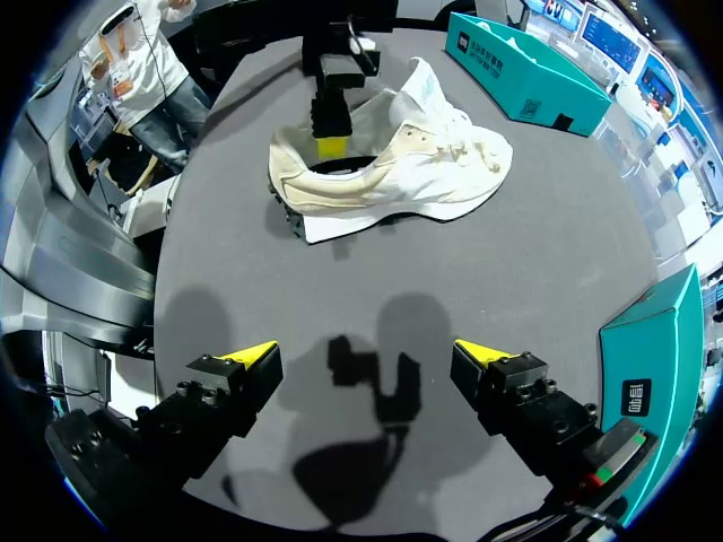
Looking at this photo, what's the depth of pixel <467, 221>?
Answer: Close to 0.265 m.
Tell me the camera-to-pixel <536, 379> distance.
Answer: Maybe 0.063 m.
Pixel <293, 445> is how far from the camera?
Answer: That's 0.183 m.
